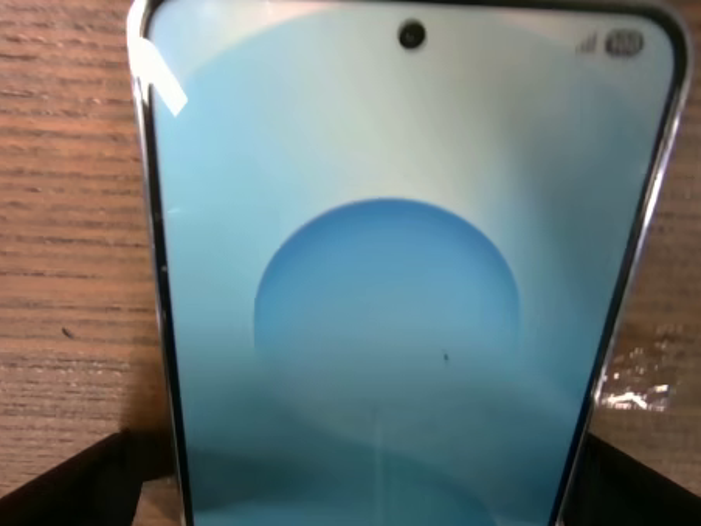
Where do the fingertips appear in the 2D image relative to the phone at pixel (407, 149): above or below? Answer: below
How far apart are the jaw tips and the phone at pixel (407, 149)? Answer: approx. 5.9 cm
